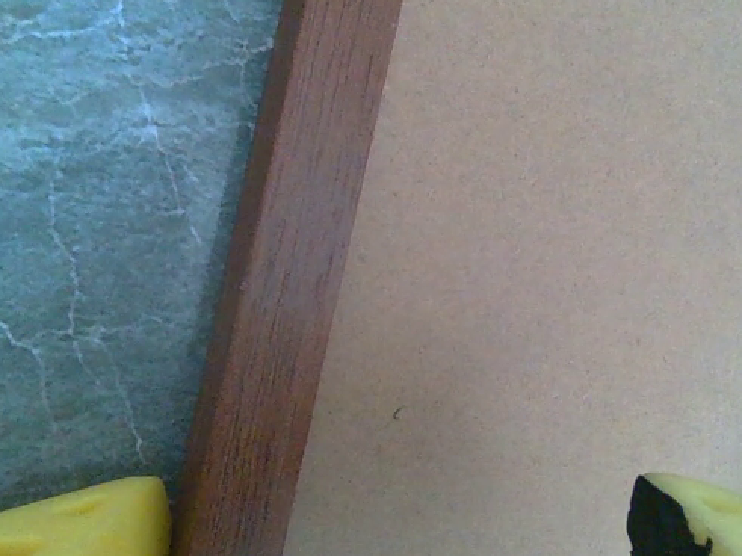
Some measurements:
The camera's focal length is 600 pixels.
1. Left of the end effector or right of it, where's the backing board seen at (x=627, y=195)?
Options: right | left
right
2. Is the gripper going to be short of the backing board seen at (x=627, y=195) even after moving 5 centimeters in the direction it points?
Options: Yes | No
Yes
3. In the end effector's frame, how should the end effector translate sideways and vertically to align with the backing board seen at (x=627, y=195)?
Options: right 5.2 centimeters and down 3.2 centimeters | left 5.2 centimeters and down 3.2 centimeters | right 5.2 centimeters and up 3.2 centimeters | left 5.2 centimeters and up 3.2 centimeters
right 5.2 centimeters and up 3.2 centimeters
